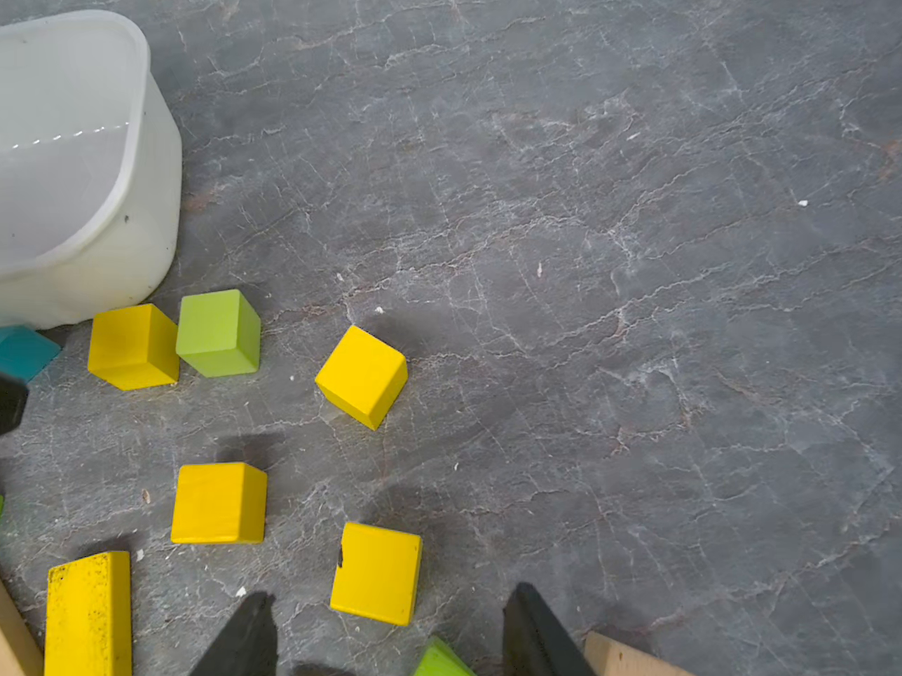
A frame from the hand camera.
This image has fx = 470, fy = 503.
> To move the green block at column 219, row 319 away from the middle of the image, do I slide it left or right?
left
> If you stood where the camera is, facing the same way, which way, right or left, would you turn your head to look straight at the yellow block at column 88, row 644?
left
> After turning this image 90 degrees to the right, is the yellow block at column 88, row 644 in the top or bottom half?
top
